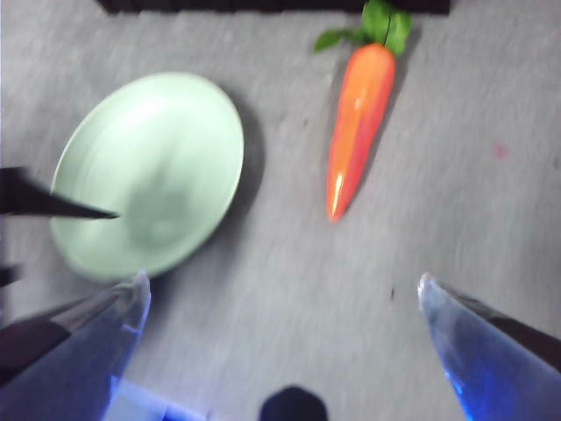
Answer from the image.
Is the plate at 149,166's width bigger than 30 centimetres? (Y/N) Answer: N
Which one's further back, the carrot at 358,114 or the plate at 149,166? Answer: The plate
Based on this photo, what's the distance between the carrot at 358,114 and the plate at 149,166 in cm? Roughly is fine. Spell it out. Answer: Twenty-one centimetres
